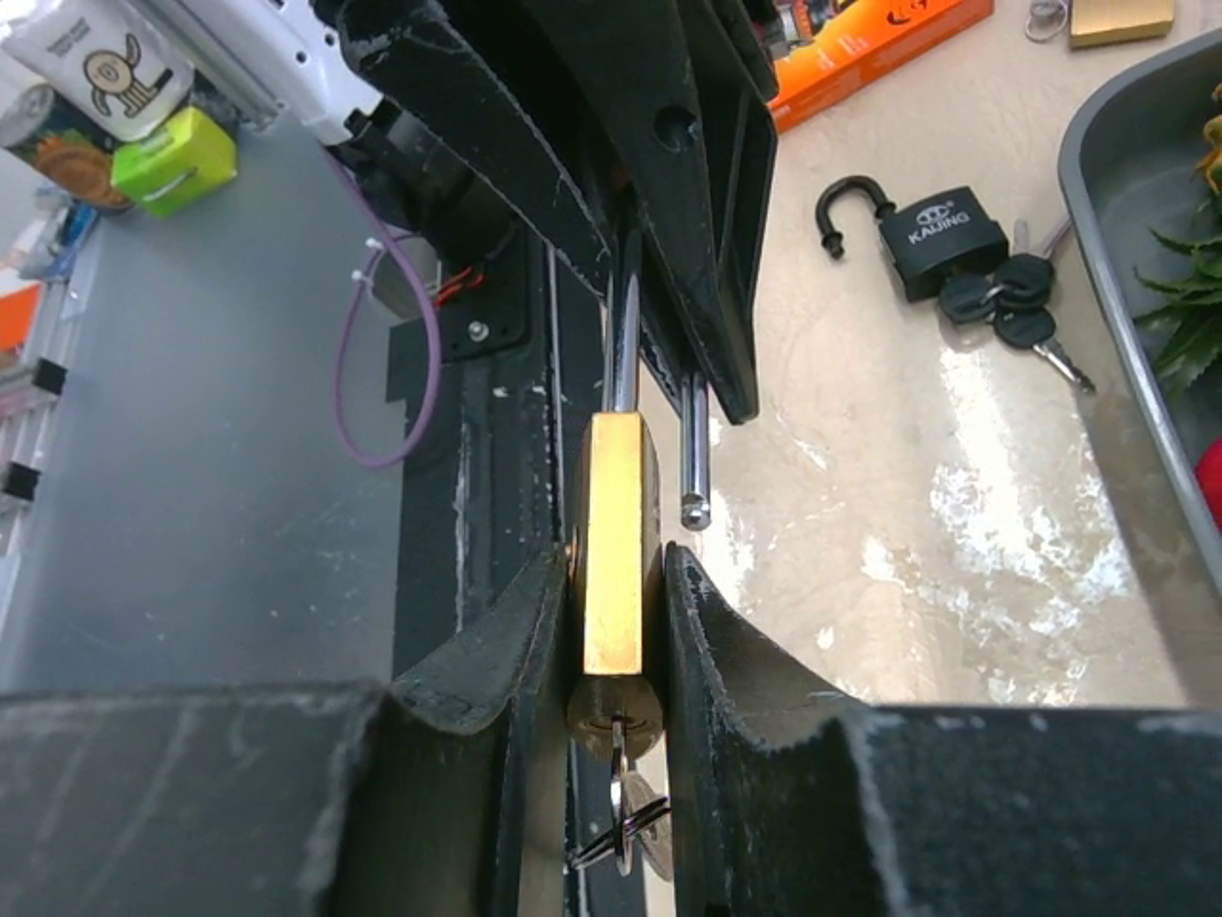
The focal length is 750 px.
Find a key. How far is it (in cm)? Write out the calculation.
Pixel: (969, 295)
Opposite edges: (952, 322), (982, 277)
Size in the image = sqrt((982 - 952)^2 + (322 - 277)^2) = 54 px
Real size: about 2.9 cm
Depth = focal length * real size / size in the image = 750 * 2.9 / 54 = 40.3 cm
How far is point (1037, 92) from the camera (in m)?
0.442
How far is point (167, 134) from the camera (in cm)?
68.5
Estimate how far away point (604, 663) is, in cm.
10.6
